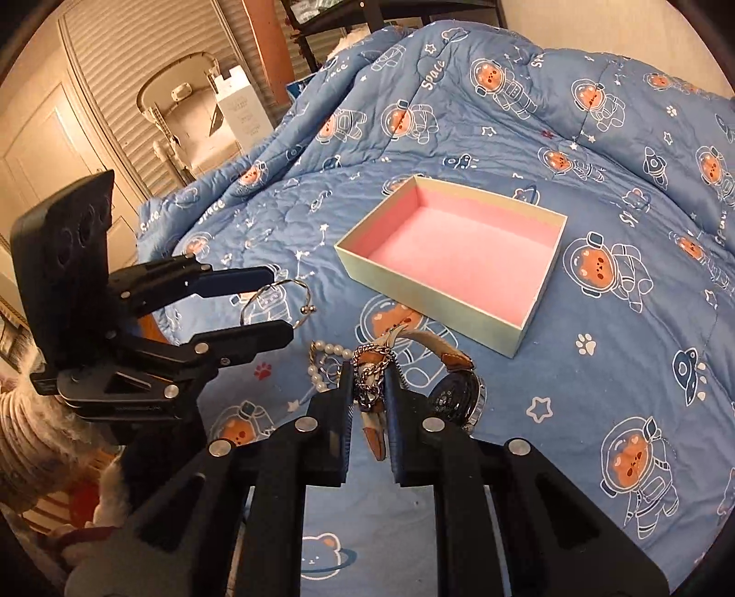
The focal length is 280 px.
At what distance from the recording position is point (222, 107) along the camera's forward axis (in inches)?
23.35

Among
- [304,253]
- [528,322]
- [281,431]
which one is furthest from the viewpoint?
[304,253]

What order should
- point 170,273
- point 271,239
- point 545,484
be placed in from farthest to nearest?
point 271,239 → point 170,273 → point 545,484

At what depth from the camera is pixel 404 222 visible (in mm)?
353

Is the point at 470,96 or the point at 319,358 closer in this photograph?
the point at 319,358

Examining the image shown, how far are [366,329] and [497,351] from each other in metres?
0.123

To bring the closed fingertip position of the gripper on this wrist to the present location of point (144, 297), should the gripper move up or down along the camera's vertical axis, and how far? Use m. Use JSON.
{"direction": "up", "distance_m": 0.036}

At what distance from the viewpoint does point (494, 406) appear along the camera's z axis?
18.6cm

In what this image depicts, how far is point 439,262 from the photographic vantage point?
0.296m

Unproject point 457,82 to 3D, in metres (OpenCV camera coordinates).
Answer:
(0.165, -0.387, 0.384)

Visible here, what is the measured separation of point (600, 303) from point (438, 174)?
12.07 inches

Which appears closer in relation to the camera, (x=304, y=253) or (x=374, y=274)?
(x=374, y=274)

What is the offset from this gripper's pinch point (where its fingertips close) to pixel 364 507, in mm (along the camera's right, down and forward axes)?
(-3, 115, 32)

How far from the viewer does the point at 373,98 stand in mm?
426

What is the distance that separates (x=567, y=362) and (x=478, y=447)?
176 mm

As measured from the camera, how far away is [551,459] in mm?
144

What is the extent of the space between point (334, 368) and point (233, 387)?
111 millimetres

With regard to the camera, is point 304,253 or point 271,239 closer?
point 304,253

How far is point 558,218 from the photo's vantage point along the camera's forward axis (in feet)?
0.748

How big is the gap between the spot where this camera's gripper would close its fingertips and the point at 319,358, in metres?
0.141

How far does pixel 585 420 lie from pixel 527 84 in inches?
19.74

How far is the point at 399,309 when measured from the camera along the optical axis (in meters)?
0.275

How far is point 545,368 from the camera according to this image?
0.189 m

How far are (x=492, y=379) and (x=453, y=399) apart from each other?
0.094m

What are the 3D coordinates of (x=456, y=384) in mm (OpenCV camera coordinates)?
(45, 44, 131)

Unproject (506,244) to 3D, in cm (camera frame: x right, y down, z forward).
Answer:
(15.4, -5.7, 28.2)

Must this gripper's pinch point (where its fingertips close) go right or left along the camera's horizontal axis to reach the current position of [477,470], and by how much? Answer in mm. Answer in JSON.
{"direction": "right", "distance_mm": 27}
